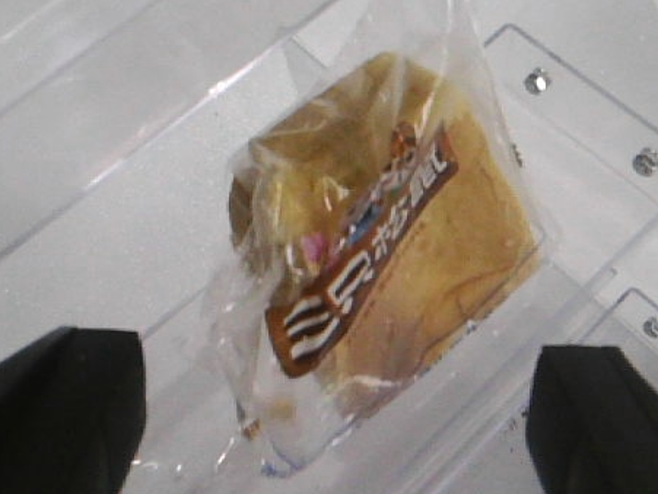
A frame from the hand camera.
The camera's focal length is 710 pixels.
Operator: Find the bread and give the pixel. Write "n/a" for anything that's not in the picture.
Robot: (381, 233)
